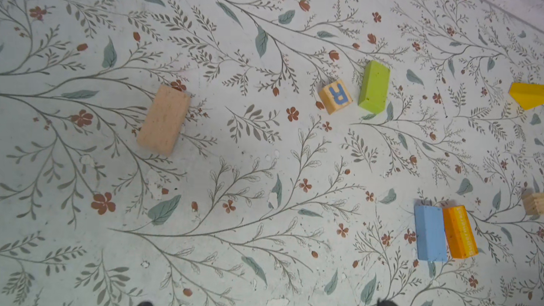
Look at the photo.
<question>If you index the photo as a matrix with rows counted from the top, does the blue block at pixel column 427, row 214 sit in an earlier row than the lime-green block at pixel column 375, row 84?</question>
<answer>no</answer>
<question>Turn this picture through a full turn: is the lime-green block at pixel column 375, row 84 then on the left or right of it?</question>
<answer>right</answer>
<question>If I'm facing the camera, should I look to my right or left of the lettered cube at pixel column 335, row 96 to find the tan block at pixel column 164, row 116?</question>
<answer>right</answer>
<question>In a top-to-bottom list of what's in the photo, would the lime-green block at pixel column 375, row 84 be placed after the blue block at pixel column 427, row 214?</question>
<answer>no</answer>
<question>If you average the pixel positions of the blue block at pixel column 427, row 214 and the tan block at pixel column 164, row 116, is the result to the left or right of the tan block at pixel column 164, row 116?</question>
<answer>right</answer>
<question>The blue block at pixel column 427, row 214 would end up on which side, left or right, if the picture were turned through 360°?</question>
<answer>right</answer>
